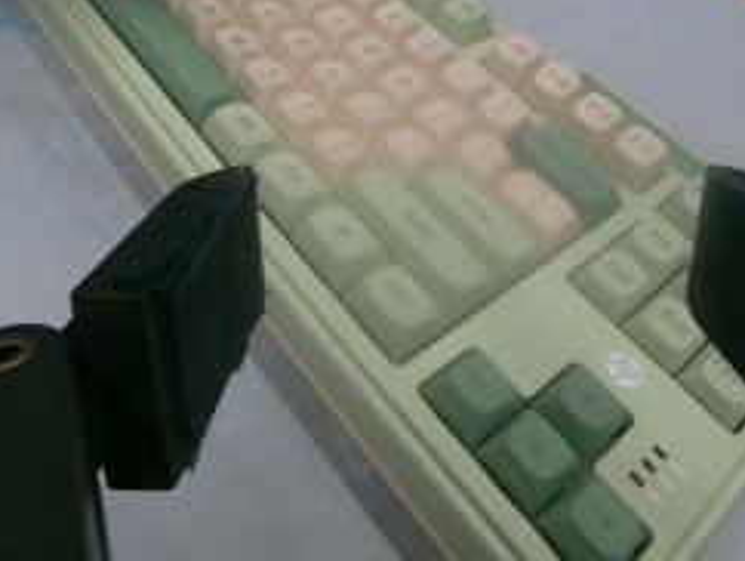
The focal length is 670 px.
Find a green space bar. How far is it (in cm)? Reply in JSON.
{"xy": [201, 90], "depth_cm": 20.0}
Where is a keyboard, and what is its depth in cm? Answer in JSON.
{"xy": [481, 195], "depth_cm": 19.6}
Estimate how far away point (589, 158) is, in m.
0.212
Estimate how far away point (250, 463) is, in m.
0.158
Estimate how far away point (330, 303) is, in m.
0.168
